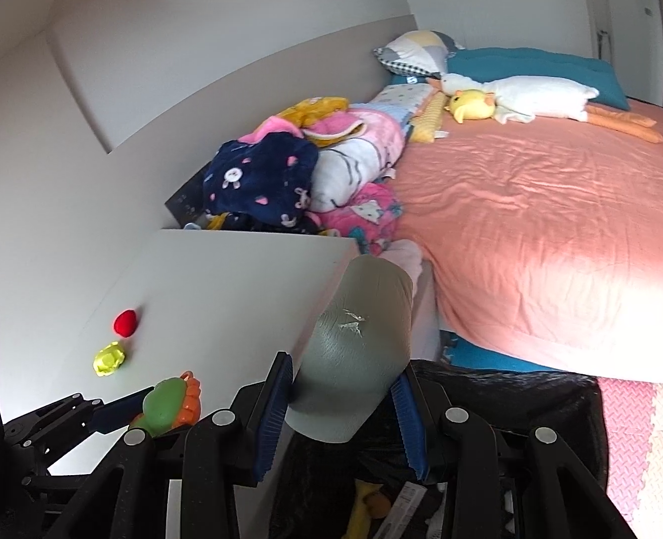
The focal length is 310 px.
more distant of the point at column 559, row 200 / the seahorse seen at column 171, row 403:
The point at column 559, row 200.
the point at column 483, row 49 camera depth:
126.2 cm.
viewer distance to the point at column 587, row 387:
20.8 cm.
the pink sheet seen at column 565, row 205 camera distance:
62.4 cm.
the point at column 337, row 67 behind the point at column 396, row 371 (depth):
98.1 cm.
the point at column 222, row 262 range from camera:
41.6 cm.
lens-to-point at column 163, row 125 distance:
55.9 cm.
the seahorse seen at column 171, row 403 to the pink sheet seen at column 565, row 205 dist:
89.0 cm.
